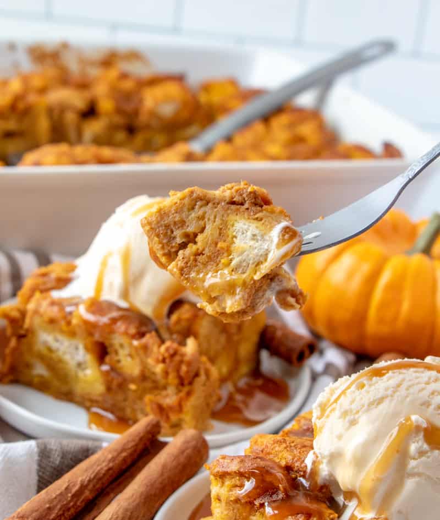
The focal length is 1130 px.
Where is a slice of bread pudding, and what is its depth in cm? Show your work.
Position in the image: (270, 480)
Opposite edges: (210, 494), (306, 470)
Apparent span = sqrt((306 - 210)^2 + (494 - 470)^2) = 99 px
Physical span ≈ 2.9 cm
Depth = focal length * physical span / apparent span = 1130 * 2.9 / 99 = 33.1 cm
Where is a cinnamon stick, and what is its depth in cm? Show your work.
Position in the image: (286, 343)
Opposite edges: (262, 331), (311, 354)
Apparent span = sqrt((311 - 262)^2 + (354 - 331)^2) = 54 px
Physical span ≈ 2.2 cm
Depth = focal length * physical span / apparent span = 1130 * 2.2 / 54 = 46.0 cm
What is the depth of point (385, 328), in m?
0.473
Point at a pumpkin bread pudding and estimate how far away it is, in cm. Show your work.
Position in the image: (226, 248)
Opposite edges: (151, 206), (304, 295)
Apparent span = sqrt((304 - 151)^2 + (295 - 206)^2) = 177 px
Physical span ≈ 5.2 cm
Depth = focal length * physical span / apparent span = 1130 * 5.2 / 177 = 33.2 cm
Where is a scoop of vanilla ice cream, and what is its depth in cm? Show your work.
Position in the image: (124, 265)
Opposite edges: (116, 209), (135, 308)
Apparent span = sqrt((135 - 116)^2 + (308 - 209)^2) = 101 px
Physical span ≈ 3.8 cm
Depth = focal length * physical span / apparent span = 1130 * 3.8 / 101 = 42.5 cm
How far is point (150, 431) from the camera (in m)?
0.386
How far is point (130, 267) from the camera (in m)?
0.425
